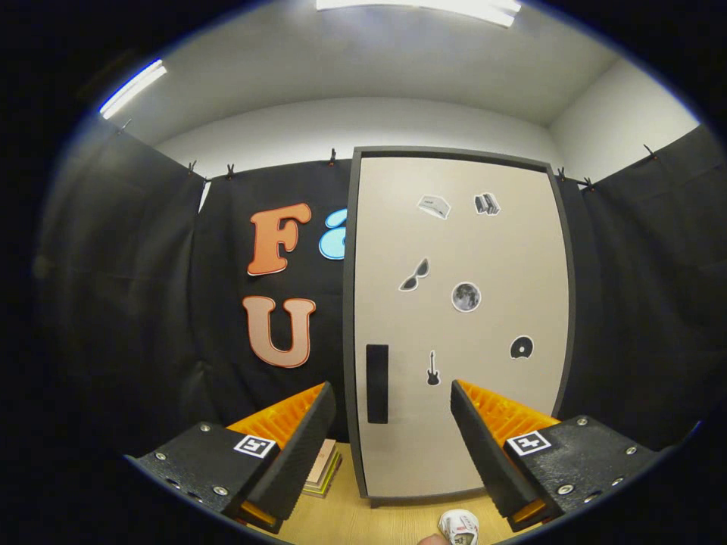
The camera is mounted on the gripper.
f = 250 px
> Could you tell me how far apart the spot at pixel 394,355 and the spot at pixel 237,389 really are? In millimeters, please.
About 813 mm.
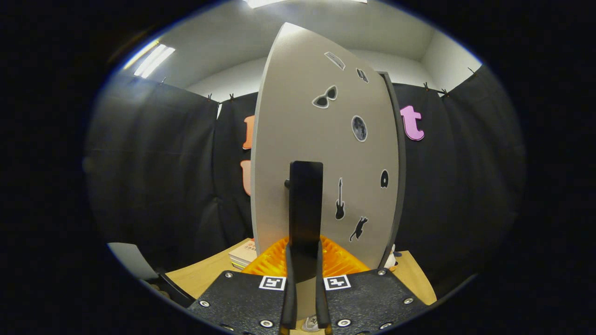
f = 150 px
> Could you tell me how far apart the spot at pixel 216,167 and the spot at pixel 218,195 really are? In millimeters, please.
About 245 mm.
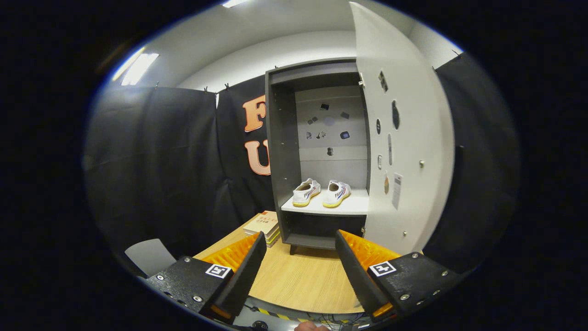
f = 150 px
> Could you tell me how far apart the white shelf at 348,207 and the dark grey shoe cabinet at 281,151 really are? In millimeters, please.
About 352 mm.
